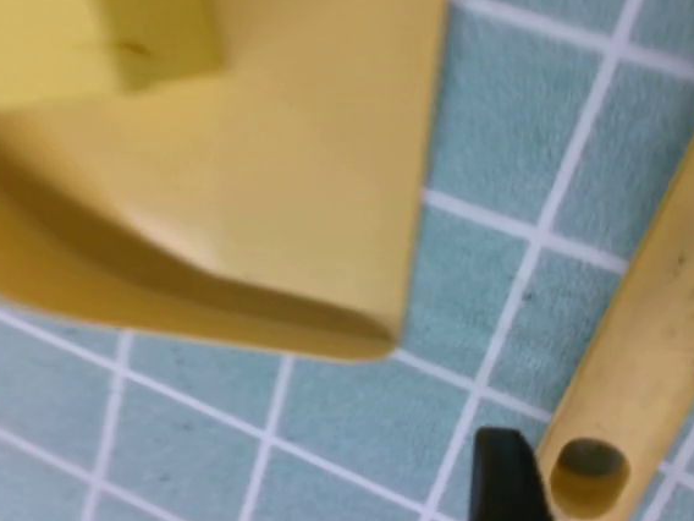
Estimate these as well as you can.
Prompt: From this vantage point, how far off is the spot at pixel 20,188? In centimeters, please. Round it. Say it as you would aloud.
Response: Twenty centimetres.

Prompt: The point seen at 649,329 or the spot at pixel 218,372: which one is nearer the camera?
Response: The point seen at 649,329.

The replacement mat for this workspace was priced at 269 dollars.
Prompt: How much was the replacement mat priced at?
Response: 269 dollars

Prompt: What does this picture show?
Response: It is a close-up of a smooth yellowish-orange object and a long tan piece with a hole on a blue-green surface with white grid lines.

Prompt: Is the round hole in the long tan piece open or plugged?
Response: It looks open

Prompt: How much distance separates the camera from the spot at pixel 688,251? In centimeters, please. Round it. Say it as you would aloud.
Response: Fourteen centimetres.

Prompt: Find the distance between the spot at pixel 429,415 and the camera. In centimeters, please. Round it. Say it as you would aloud.
Response: Nineteen centimetres.

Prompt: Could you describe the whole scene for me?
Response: A yellowish-orange, smooth object with a raised, curved edge rests on a blue-green surface marked with a white grid, with a paler yellow block-like shape at the top left. On the right is a long tan piece with a round hole near its end, and a dark, blurry shape pokes in at the bottom edge.

